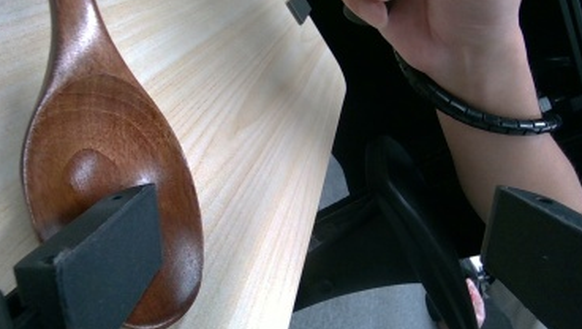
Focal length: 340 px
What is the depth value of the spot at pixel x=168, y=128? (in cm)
8.9 cm

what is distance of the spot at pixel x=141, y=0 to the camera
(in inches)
5.5 in

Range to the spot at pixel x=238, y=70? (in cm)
18.0 cm

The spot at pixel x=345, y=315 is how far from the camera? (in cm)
143.8 cm

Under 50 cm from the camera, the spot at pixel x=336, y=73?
yep

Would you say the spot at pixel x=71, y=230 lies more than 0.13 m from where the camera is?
nope

